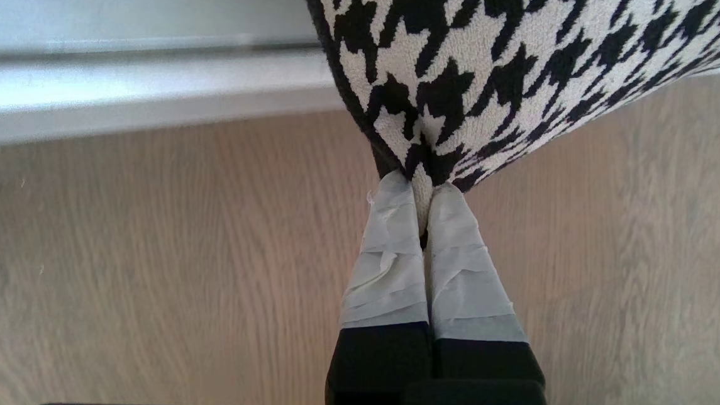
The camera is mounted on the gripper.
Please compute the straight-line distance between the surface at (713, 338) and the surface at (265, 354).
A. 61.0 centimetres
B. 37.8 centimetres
A

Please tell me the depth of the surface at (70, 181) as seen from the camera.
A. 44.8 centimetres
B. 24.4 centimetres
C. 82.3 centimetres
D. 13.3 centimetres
B

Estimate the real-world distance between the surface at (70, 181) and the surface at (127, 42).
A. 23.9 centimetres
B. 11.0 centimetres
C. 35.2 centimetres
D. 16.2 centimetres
B

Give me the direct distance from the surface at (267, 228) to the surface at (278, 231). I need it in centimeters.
0.8 centimetres

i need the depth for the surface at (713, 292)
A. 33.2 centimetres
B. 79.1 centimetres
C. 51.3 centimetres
C

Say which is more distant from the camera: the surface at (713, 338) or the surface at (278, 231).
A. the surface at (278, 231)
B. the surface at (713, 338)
B

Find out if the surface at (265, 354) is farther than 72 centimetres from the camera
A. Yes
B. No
B

